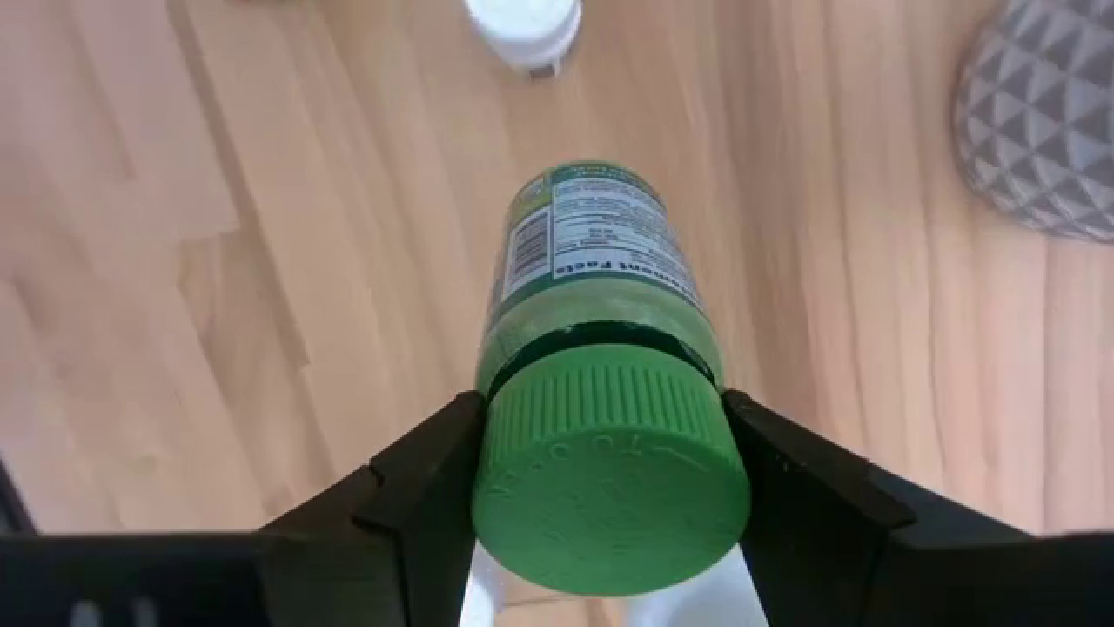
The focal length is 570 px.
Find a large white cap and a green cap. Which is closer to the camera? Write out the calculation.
Large white cap: pixel (528, 28), depth ≈ 16.1 cm
Green cap: pixel (613, 497), depth ≈ 8.4 cm
Comparison: 8.4 < 16.1
Answer: green cap
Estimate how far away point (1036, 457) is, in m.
0.31
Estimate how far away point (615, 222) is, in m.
0.12
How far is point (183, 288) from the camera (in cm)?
30.6
